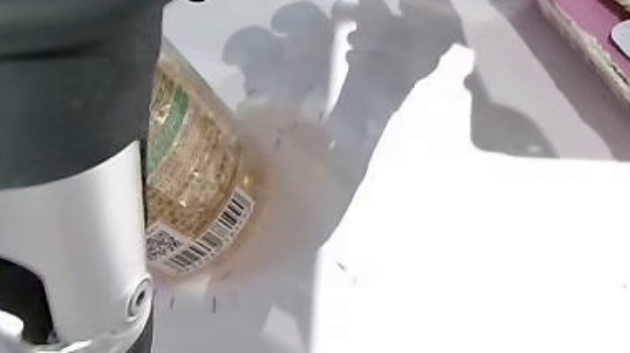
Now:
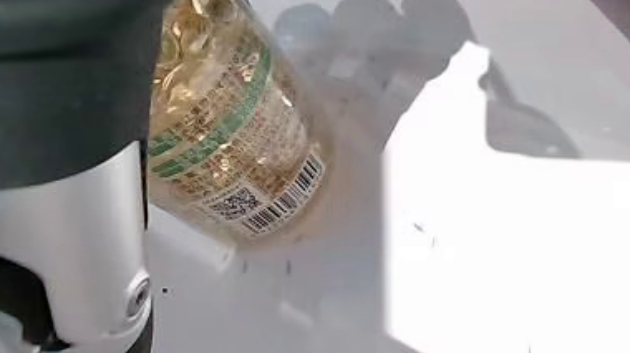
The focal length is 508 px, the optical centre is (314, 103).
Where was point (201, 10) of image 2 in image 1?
hidden
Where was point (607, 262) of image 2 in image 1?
[516, 310]
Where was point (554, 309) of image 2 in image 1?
out of view
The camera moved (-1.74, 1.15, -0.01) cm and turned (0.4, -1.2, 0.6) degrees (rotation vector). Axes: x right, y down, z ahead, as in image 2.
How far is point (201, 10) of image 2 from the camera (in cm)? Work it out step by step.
Match in image 1: hidden, so can't triangulate
Depth: about 11.3 cm
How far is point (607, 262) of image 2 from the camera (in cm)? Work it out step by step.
Match in image 1: (516, 310)
Lens distortion: small
Corrected for the turn = (516, 310) rotated by (-0.4, 1.2, -0.6) degrees = (531, 314)
Disparity in x = 531 - 607 = -76 px
Pixels from centre = 531 - 314 = 217 px
Depth = (focal length * move right - pixels from centre * move ahead) / disparity = (508 * (-1.74) - 217 * (-0.01)) / (-76) = (-883.92 - (-2.17)) / (-76) = -881.75 / (-76) = 11.6 cm
